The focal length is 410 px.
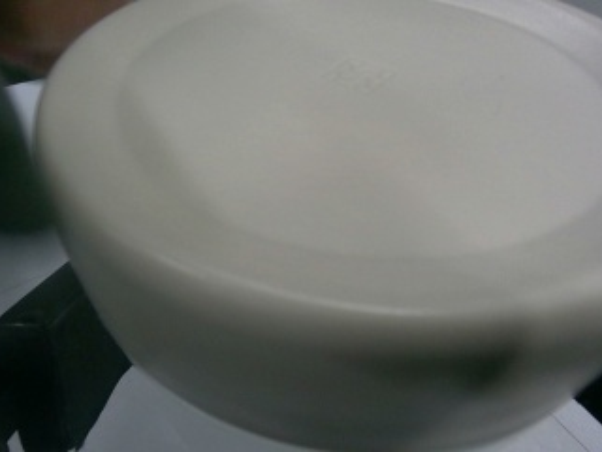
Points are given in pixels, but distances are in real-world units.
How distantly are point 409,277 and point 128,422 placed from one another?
6.39 inches

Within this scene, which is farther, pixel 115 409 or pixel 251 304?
pixel 115 409

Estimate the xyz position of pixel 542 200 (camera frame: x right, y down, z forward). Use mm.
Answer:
(38, -4, 64)

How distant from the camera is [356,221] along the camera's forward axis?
60mm

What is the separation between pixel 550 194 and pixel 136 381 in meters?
0.18

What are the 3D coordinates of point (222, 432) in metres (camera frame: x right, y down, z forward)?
(-0.032, 0.084, 0.165)

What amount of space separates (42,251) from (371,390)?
0.24 meters

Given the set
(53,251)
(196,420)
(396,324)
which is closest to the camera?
(396,324)

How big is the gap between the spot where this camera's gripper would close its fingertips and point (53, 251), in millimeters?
196

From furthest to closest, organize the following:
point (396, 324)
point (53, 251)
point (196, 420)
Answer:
point (53, 251)
point (196, 420)
point (396, 324)

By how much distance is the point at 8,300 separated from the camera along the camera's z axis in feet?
0.70

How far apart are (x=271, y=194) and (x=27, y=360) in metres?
0.04

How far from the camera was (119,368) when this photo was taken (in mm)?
79

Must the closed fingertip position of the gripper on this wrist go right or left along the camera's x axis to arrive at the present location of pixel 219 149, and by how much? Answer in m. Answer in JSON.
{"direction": "left", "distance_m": 0.020}

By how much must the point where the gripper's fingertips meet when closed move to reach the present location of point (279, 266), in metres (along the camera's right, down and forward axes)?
(-0.009, -0.001, -0.058)

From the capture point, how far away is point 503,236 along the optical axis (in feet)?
0.20

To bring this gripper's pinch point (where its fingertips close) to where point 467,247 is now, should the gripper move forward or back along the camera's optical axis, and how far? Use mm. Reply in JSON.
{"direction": "back", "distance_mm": 54}

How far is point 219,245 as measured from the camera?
5.6cm

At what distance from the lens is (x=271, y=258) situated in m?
0.06

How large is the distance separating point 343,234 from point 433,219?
14mm

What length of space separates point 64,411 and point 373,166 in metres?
0.06

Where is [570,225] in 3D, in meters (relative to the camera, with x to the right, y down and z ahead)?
(0.040, 0.000, 0.062)

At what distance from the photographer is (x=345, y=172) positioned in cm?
6.6

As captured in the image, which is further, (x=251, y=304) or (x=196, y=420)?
(x=196, y=420)

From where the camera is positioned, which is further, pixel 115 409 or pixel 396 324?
pixel 115 409

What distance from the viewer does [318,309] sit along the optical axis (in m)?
0.05

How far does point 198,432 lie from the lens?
0.17 metres
